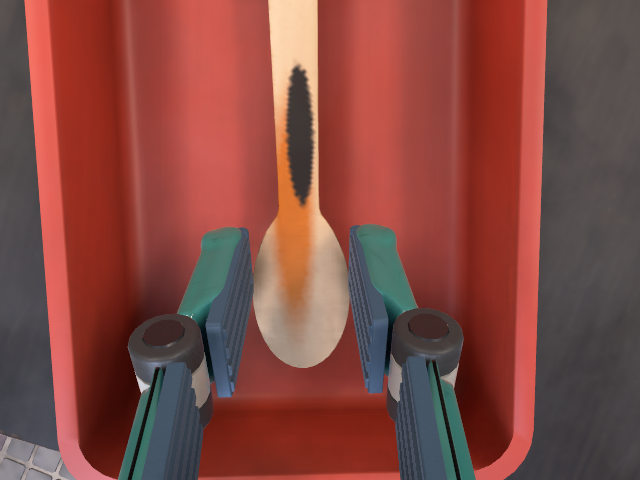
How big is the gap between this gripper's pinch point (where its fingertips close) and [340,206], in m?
0.051

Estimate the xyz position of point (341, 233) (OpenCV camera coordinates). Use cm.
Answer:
(0.8, -0.2, 17.8)

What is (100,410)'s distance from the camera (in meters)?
0.150

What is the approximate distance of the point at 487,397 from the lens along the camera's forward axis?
158 mm

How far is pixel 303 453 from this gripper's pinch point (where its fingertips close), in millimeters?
56

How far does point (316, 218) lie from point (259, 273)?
0.025 m

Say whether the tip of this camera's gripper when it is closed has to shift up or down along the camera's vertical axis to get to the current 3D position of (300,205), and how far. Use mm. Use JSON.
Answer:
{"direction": "up", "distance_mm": 25}

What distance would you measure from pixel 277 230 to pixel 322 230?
14mm

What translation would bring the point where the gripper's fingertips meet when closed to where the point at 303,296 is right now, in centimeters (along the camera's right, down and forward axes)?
(0.0, 0.5, 1.8)

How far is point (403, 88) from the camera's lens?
17.3 centimetres

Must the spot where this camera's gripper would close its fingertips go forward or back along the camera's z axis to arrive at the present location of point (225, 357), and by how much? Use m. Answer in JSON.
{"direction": "back", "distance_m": 0.026}

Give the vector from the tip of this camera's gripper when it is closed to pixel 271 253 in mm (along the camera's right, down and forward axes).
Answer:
(-10, -9, 15)

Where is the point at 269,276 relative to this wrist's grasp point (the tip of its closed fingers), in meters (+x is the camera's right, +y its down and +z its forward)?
(-0.010, -0.002, 0.016)

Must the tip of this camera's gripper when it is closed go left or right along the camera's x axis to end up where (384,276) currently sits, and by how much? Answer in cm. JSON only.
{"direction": "right", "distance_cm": 2.2}

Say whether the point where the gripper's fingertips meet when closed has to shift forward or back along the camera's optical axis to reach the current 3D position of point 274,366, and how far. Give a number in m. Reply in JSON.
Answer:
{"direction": "forward", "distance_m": 0.047}

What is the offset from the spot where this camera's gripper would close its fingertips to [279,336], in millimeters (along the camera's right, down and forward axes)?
(-7, 18, 18)

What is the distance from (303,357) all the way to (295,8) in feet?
0.359

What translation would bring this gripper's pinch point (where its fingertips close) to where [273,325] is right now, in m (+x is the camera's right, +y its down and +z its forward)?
(-0.009, 0.014, 0.017)

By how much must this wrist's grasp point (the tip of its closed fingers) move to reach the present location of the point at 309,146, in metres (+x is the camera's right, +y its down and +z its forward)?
(0.002, -0.043, 0.013)

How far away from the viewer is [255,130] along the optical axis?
173 millimetres
